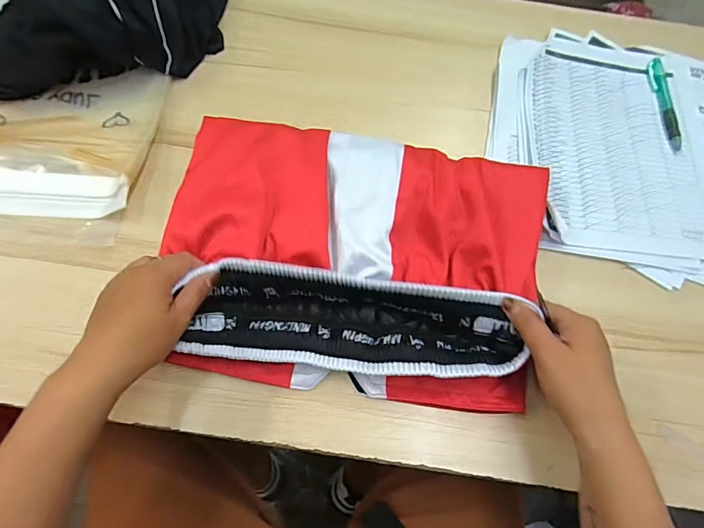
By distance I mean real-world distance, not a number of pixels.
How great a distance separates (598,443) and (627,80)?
0.457 meters

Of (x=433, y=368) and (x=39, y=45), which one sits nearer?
(x=433, y=368)

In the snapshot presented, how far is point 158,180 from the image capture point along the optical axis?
436 mm

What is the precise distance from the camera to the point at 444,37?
541mm

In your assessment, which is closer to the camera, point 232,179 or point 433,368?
point 433,368

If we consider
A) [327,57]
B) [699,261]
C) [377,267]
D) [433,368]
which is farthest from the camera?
[327,57]

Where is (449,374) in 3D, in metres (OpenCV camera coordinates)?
(0.080, 0.091, 0.342)

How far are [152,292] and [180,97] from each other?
0.272 m

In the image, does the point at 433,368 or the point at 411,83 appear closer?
the point at 433,368

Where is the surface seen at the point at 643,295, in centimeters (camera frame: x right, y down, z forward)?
(29.5, 3.2, 42.9)

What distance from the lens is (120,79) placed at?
46.2cm

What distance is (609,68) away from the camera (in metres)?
0.537

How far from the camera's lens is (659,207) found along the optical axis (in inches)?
18.07

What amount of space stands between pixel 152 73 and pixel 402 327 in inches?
15.79

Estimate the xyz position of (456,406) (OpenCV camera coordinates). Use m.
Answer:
(0.091, 0.125, 0.366)

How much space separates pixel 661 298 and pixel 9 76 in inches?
27.75

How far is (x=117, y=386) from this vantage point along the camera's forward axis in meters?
0.284

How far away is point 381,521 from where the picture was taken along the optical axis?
0.415 meters

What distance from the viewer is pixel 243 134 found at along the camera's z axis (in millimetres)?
419

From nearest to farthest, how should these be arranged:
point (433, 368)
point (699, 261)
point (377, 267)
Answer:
1. point (433, 368)
2. point (377, 267)
3. point (699, 261)

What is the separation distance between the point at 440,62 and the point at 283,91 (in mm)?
202

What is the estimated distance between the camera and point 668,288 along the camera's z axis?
0.432m

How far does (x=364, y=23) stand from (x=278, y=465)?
2.747 ft
